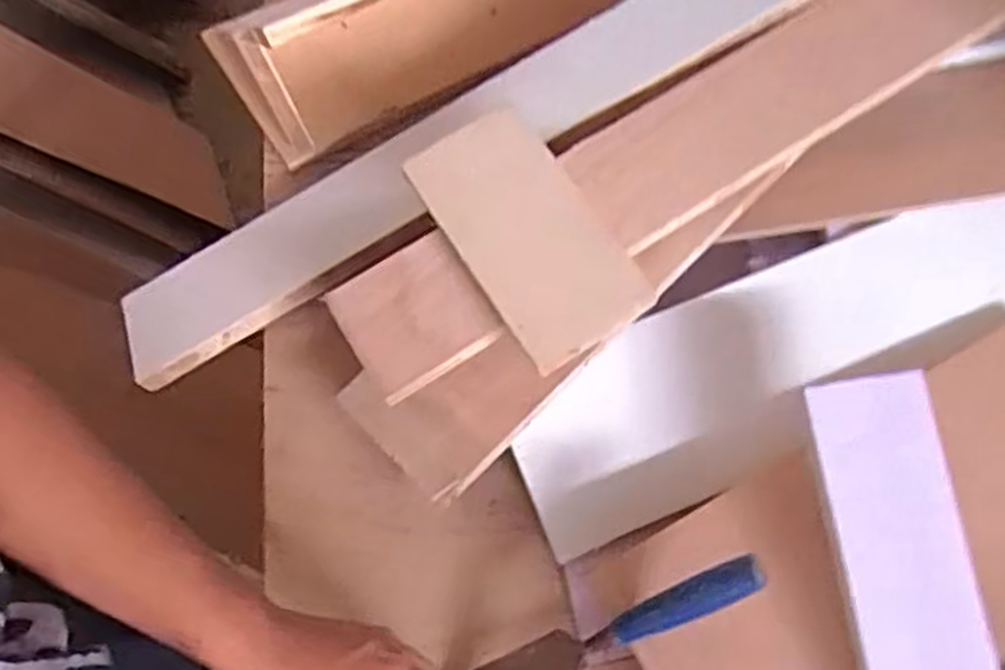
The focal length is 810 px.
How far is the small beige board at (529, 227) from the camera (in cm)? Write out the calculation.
Opposite edges: (456, 130), (603, 342)
Real span ~ 18.8 cm
Span in pixels = sqrt((603 - 456)**2 + (342 - 130)**2) = 258 px
Depth = focal length * real span / span in pixels = 810 * 18.8 / 258 = 59.0 cm
